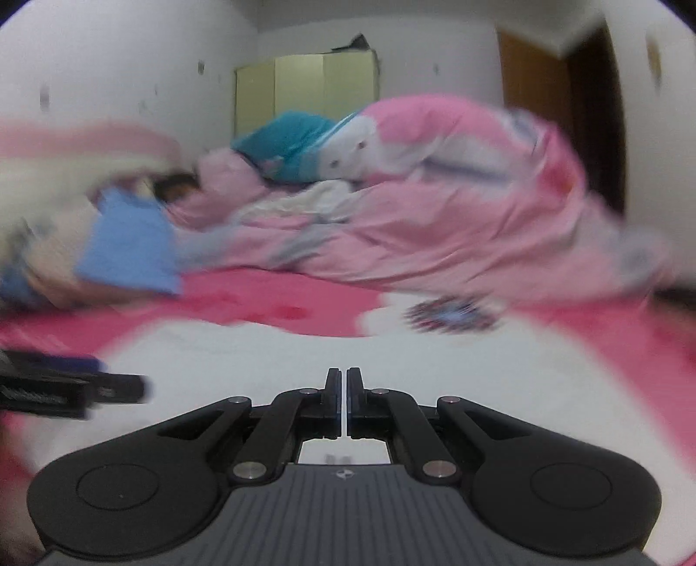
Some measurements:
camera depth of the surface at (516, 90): 68 in
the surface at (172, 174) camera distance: 43 in
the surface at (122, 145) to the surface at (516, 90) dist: 96 in
